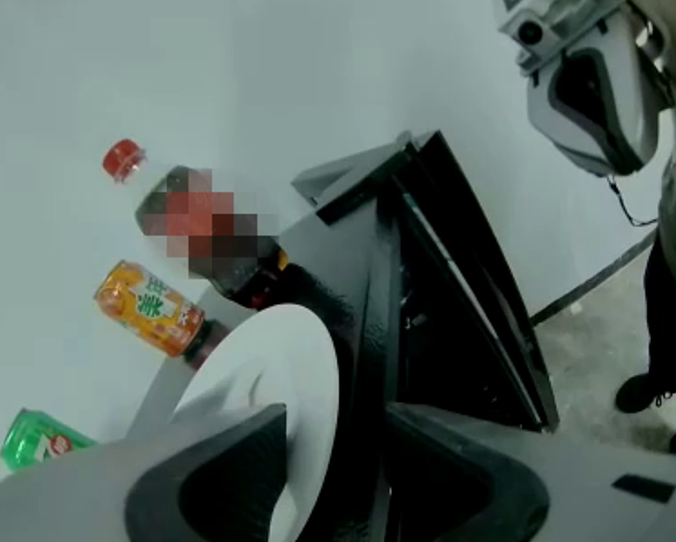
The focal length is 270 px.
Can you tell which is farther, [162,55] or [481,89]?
[481,89]

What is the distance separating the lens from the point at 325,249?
20.2 cm

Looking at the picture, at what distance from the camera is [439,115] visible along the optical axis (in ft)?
1.748

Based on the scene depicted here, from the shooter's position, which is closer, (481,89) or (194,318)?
(194,318)

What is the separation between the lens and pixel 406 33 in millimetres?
437

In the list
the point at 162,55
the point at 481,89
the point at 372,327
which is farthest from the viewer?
the point at 481,89

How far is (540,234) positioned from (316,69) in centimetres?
76.4

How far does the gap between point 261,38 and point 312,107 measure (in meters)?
0.168

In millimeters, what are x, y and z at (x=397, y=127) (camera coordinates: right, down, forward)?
(128, -305, 541)

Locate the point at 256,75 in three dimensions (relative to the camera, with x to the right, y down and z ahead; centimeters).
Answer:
(-15.5, -38.2, 45.6)

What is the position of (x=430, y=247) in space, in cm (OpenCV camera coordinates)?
(9.2, -2.4, 26.5)

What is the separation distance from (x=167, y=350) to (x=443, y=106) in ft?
2.150

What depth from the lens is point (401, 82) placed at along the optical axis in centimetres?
49.0

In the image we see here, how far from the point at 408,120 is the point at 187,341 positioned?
0.571 meters

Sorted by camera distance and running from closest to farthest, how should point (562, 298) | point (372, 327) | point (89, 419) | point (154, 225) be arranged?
point (372, 327), point (154, 225), point (89, 419), point (562, 298)

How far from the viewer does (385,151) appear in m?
0.228

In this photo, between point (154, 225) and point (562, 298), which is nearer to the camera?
point (154, 225)

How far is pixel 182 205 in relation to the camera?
15.9 cm

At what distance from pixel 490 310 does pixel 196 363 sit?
37.1 cm

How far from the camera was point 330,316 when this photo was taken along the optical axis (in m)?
0.138

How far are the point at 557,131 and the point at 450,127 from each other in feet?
1.600

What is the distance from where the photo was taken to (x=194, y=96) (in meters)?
0.460

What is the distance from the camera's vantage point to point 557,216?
0.700 metres
